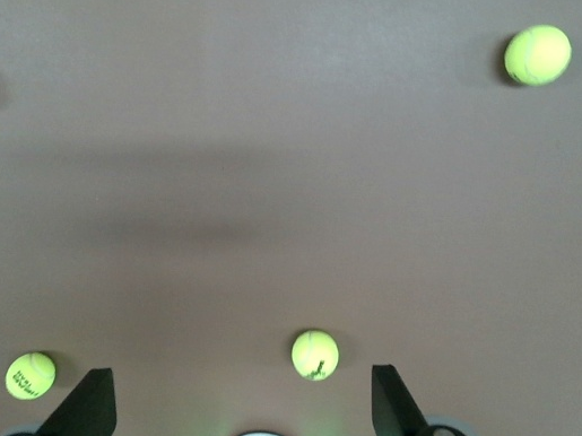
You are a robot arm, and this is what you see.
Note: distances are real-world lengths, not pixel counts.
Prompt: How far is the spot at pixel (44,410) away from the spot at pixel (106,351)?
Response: Approx. 6.8 in

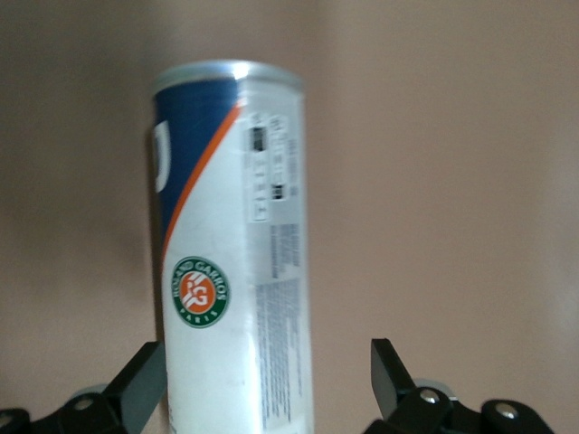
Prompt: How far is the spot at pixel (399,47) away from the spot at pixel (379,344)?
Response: Approx. 8.2 in

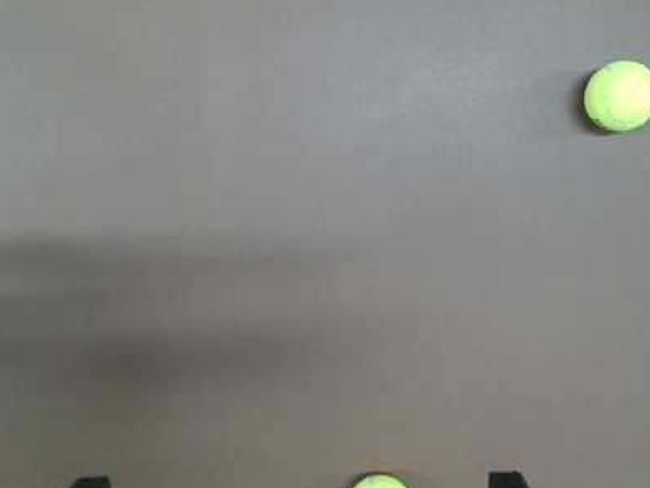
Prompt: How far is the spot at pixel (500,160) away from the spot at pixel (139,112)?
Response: Approx. 14.6 in

